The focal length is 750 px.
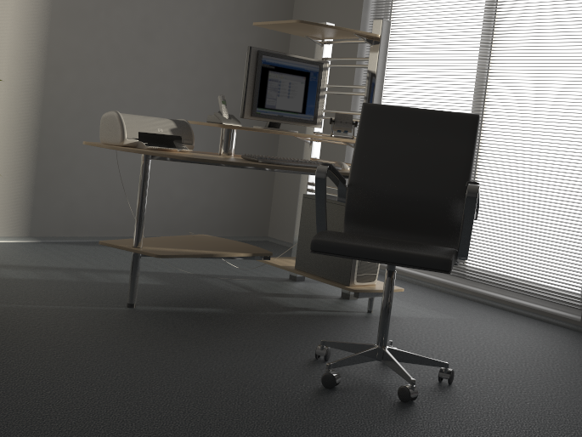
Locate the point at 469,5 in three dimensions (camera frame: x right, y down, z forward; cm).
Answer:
(118, -141, 488)

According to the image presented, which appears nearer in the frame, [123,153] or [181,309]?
[181,309]

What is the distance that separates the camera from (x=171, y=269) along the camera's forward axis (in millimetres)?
4529

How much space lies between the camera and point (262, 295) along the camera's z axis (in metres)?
4.10

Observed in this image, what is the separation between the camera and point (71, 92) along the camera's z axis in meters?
4.97

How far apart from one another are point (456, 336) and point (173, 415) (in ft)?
5.82

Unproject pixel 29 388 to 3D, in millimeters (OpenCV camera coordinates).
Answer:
(-814, 527, 2417)

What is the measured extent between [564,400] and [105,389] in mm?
1672

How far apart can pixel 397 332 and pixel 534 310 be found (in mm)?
1105

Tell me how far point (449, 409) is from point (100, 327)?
4.76ft

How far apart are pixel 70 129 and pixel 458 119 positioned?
2931mm

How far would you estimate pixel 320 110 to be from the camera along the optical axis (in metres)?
4.20

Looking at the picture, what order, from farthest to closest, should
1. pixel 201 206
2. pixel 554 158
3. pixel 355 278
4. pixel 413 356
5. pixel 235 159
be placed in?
pixel 201 206 > pixel 554 158 > pixel 355 278 > pixel 235 159 > pixel 413 356

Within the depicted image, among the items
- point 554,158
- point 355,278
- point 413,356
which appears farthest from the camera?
point 554,158

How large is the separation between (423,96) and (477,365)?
2469mm

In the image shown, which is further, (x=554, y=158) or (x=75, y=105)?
(x=75, y=105)

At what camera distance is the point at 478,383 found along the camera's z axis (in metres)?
2.94

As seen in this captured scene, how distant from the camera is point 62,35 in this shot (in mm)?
4871

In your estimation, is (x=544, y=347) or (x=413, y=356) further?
(x=544, y=347)

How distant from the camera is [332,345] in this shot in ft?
9.81

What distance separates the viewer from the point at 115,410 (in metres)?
2.31

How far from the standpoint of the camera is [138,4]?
516 centimetres

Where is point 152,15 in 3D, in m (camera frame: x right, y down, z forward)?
(-0.96, -1.41, 5.24)
